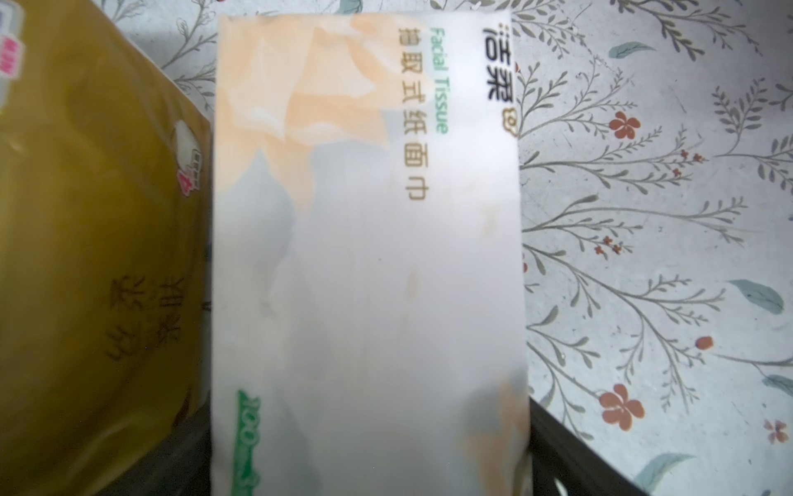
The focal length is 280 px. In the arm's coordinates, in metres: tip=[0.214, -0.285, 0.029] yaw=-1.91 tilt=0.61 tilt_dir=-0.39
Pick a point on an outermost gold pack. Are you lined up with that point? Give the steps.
Outermost gold pack: pixel (105, 140)
Where the gripper would land if it went straight down: (375, 379)
Offset right in the image ≈ -0.072 m
Offset up in the image ≈ 0.073 m
Image right, in the arm's axes = (cos(yaw), sin(yaw)) = (cos(-1.91), sin(-1.91)) = (-0.333, -0.943)
Image up, in the arm's axes = (-sin(yaw), cos(yaw)) = (0.943, -0.333)
Move = offset right × image right + offset up × image up = -0.072 × (-0.333, -0.943) + 0.073 × (0.943, -0.333) = (0.093, 0.044) m
Goal = tip + move = (0.214, -0.285) + (0.093, 0.044) = (0.307, -0.241) m
Distance to move = √(0.093² + 0.044²) = 0.103 m
Lined up (within 0.02 m)? 0.103 ≥ 0.02, so no
